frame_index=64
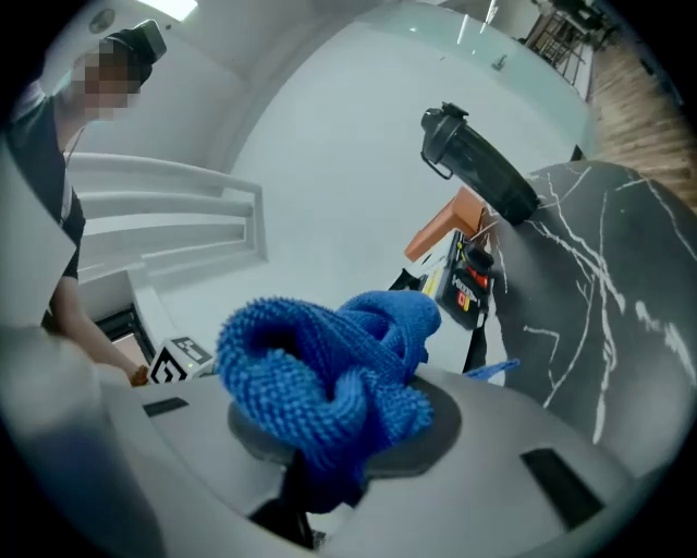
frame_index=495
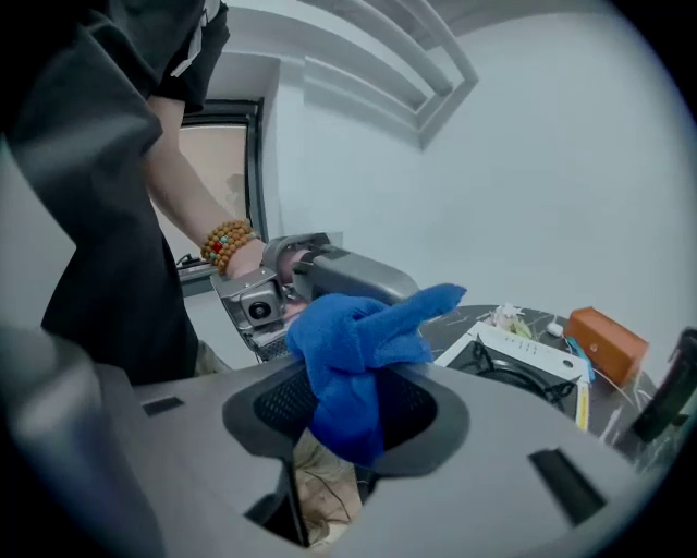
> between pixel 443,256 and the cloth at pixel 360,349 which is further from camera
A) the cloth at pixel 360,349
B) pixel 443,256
B) pixel 443,256
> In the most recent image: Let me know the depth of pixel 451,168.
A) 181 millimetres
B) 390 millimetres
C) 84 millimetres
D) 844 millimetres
D) 844 millimetres
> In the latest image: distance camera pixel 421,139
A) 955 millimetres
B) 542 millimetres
A) 955 millimetres
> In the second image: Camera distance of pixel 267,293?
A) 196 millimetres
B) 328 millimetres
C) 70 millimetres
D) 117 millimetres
D) 117 millimetres
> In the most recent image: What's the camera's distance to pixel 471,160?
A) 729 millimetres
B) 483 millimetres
A) 729 millimetres
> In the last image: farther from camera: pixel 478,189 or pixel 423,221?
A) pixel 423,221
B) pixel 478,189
A) pixel 423,221
